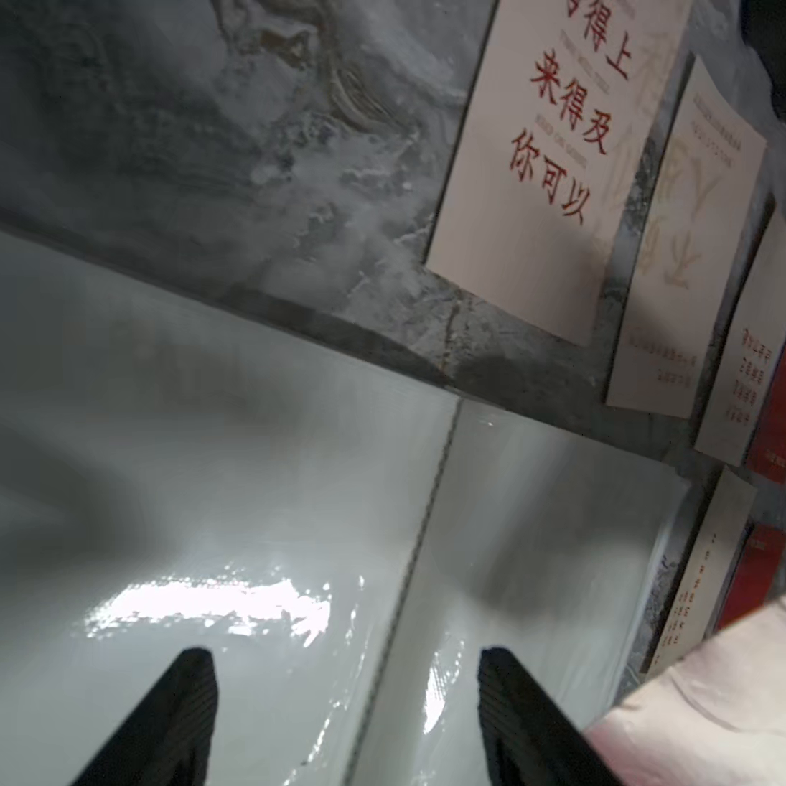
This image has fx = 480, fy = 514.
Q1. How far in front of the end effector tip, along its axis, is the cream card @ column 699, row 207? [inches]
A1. 7.5

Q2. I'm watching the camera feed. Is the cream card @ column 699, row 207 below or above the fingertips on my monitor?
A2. above

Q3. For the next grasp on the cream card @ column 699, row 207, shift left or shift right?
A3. right

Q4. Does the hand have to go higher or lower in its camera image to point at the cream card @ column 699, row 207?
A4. up

